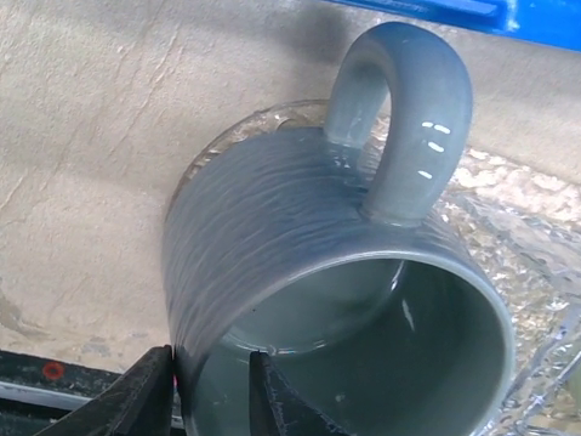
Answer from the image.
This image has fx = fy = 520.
What side-to-side motion aligns the claw with the grey mug, in centimetres? A rough figure will do.
Answer:
2 centimeters to the right.
Camera view: the handle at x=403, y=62 left or right of the gripper?
Answer:
It's right for the handle.
How far forward is the handle, measured from the fingertips along where the gripper points, in centimetres? A rough figure will do.
Answer:
Something like 3 centimeters.
find the forward offset of the grey mug from the fingertips along the approach axis
In centimetres, please. A rough figure will do.
Answer:
About 2 centimeters.
